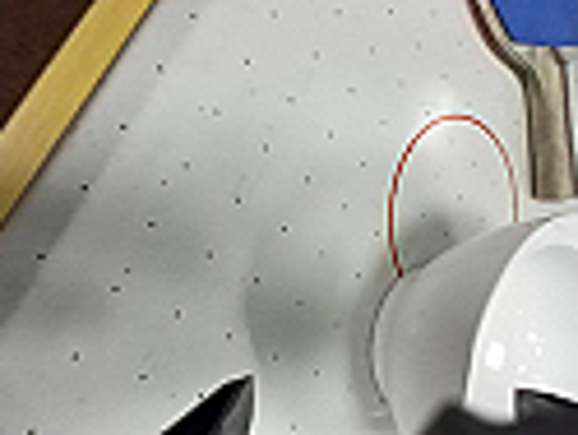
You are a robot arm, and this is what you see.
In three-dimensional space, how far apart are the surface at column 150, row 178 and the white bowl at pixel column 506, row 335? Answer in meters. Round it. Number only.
0.22
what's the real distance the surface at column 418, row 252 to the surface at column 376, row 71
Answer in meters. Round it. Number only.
0.10
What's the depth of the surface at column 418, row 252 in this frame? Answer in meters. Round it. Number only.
0.24
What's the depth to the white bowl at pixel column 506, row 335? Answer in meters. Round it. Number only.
0.24
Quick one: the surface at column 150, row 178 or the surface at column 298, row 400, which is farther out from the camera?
surface at column 298, row 400
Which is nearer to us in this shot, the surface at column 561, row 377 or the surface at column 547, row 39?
surface at column 561, row 377
